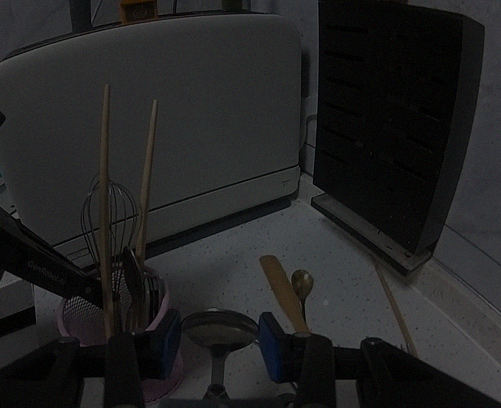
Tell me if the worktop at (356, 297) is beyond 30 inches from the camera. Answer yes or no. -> no
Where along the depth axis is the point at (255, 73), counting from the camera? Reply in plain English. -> It's 14.4 inches away.
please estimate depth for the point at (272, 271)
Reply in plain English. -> 14.7 inches or so.
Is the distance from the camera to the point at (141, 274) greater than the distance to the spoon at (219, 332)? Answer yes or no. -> yes
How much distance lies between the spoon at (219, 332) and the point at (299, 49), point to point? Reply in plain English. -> roughly 14.3 inches
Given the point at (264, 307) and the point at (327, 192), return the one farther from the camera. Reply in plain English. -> The point at (327, 192), by depth.
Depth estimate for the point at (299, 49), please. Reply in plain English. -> 14.9 inches, roughly.
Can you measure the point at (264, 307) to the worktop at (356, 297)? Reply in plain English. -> Roughly 4.1 inches.
